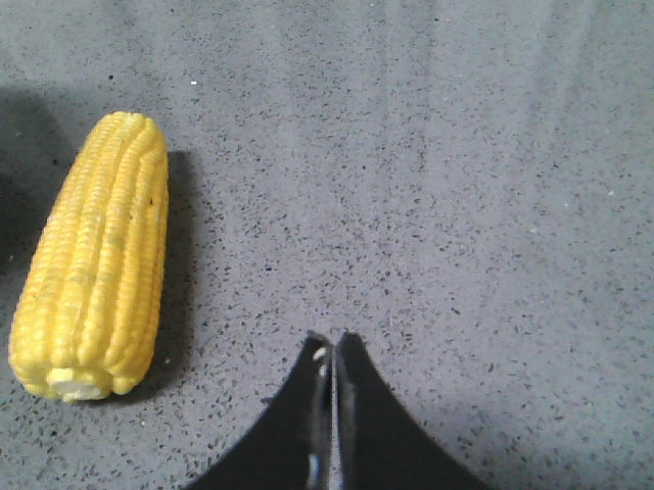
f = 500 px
The yellow corn located at (85, 326) is positioned to the gripper's left.
The yellow corn located at (85, 326) appears at a camera distance of 17.8 cm.
